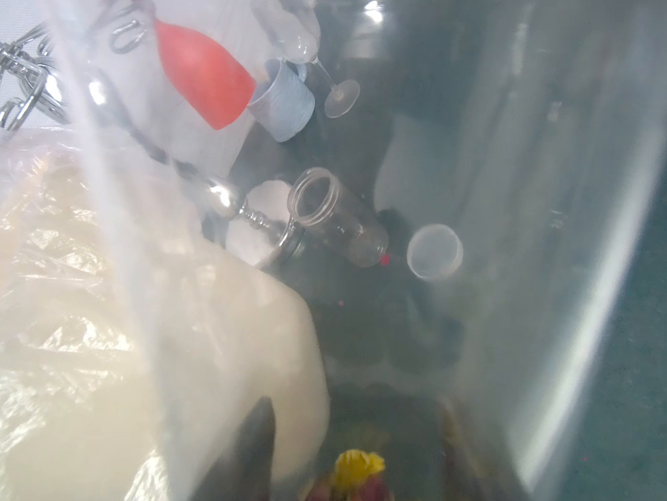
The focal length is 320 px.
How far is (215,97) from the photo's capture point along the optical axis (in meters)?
0.392

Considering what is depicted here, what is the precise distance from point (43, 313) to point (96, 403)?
0.134 feet

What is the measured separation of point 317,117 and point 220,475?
0.505m

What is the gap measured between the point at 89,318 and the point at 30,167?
0.464 ft

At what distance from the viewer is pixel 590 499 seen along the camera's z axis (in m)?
0.202

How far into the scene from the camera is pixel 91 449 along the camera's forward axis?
0.374 feet

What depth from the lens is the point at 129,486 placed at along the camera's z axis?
0.381ft

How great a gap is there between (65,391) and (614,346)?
12.22 inches

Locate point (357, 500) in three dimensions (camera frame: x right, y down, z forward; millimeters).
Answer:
(5, 47, 66)

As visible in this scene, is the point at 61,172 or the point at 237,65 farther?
the point at 237,65

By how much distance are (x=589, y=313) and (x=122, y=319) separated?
29.8cm

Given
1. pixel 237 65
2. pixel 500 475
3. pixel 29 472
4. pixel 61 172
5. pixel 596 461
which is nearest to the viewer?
pixel 500 475

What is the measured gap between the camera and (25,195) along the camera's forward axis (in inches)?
8.21

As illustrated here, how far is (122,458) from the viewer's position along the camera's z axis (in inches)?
4.60

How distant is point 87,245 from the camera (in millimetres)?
157

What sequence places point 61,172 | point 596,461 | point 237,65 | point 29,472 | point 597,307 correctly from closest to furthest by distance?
point 29,472 → point 61,172 → point 596,461 → point 597,307 → point 237,65

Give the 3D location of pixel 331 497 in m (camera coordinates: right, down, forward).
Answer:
(0.000, 0.044, 0.064)

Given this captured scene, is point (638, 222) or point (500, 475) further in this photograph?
point (638, 222)

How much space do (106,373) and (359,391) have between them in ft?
0.759

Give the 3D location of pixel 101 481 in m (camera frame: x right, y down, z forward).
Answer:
(-0.075, 0.070, 0.113)

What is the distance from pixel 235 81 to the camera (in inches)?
15.79

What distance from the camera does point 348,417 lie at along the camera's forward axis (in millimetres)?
306
